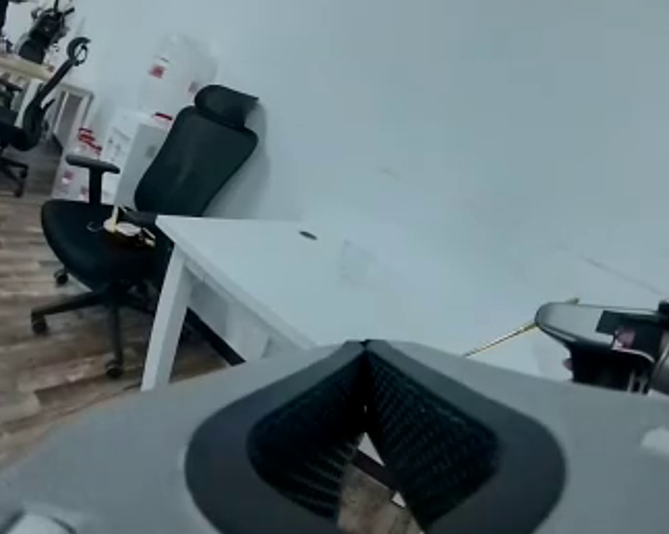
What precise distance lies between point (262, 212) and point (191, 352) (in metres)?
0.728

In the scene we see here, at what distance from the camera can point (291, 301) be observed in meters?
0.607

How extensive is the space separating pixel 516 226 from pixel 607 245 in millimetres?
290

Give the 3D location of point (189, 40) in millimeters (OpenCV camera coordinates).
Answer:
(-784, -1104, 1265)

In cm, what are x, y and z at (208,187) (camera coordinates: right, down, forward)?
(-52.7, -31.0, 123.0)

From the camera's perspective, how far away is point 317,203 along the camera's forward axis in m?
1.186

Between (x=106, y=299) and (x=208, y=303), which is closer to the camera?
(x=106, y=299)

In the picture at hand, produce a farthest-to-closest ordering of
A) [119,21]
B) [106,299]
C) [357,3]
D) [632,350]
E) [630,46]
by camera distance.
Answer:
[119,21] > [106,299] > [357,3] > [630,46] > [632,350]

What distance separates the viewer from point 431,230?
990 millimetres

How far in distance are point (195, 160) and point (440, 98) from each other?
3.434ft

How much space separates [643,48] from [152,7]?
3.111 m

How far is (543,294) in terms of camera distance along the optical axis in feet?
2.781

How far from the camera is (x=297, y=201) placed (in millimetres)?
1230

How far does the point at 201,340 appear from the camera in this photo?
152.7 cm

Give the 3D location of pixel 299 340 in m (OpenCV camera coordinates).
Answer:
(-0.057, 0.120, 0.519)

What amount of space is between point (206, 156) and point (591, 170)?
1455 millimetres

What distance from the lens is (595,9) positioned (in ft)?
1.946

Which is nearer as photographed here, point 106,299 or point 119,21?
point 106,299

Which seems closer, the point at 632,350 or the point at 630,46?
the point at 632,350

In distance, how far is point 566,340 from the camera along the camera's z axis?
0.720 feet

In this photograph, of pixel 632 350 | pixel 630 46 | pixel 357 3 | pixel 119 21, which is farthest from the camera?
pixel 119 21

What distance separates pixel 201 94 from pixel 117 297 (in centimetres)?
97.4

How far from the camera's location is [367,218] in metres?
1.094
